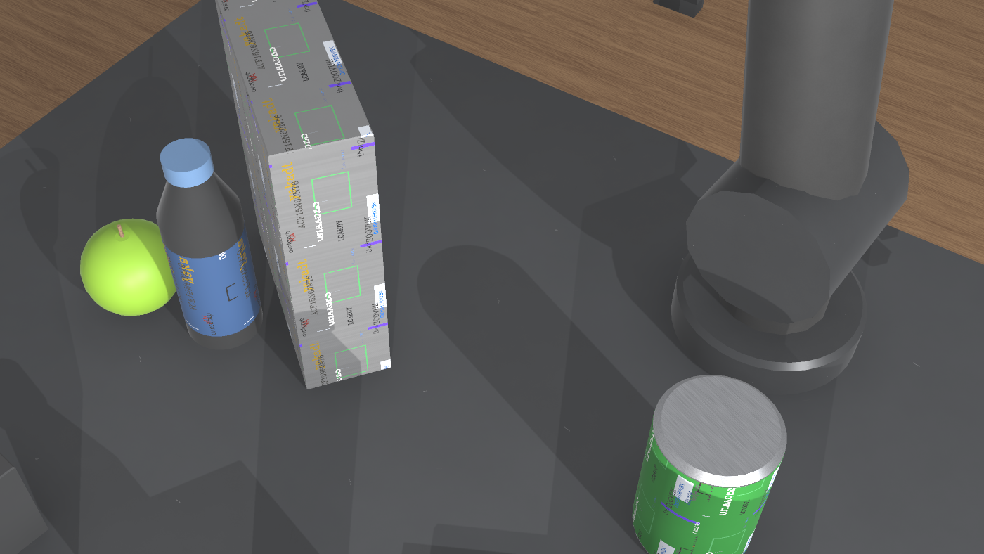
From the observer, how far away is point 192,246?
0.723m

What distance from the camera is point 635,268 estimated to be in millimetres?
861

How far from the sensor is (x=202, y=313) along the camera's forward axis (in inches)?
30.46

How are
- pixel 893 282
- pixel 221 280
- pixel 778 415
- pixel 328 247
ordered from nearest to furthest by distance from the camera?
pixel 778 415 < pixel 328 247 < pixel 221 280 < pixel 893 282

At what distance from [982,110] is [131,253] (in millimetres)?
2117

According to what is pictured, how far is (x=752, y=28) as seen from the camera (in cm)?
64.3

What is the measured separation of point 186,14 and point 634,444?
587 millimetres

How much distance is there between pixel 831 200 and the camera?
0.689 metres

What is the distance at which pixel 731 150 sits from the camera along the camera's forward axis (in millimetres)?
2340

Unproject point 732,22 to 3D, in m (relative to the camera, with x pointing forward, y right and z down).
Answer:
(2.620, 0.543, -0.576)

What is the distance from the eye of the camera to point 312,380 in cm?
77.7

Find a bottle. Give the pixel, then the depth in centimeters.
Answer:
(207, 248), 72.7 centimeters

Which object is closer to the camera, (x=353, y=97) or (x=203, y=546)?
(x=353, y=97)

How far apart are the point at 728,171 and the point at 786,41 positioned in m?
0.122

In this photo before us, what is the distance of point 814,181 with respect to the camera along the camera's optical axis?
26.69 inches

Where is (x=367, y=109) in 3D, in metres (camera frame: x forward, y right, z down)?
(0.972, -0.105, -0.141)

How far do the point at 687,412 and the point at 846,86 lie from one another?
0.199m

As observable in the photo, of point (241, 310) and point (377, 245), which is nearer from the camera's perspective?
point (377, 245)
